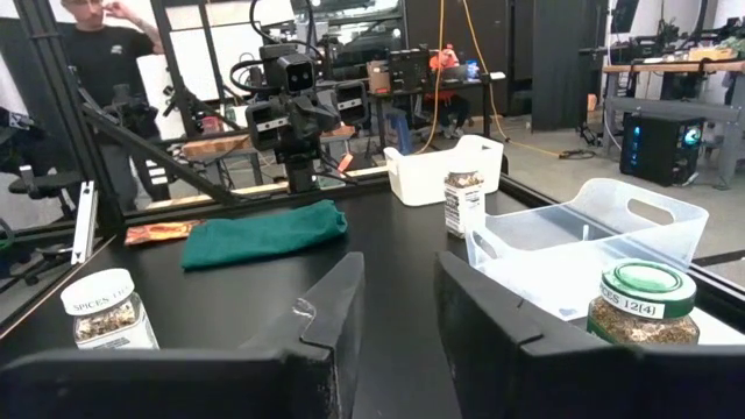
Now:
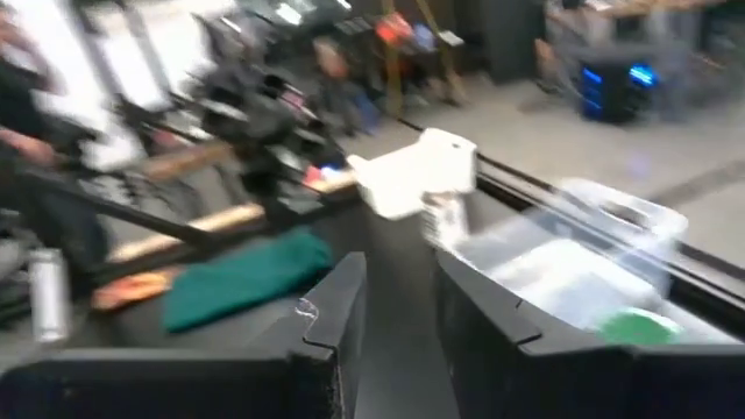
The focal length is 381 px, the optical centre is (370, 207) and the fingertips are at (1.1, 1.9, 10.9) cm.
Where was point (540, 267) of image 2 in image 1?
[556, 261]
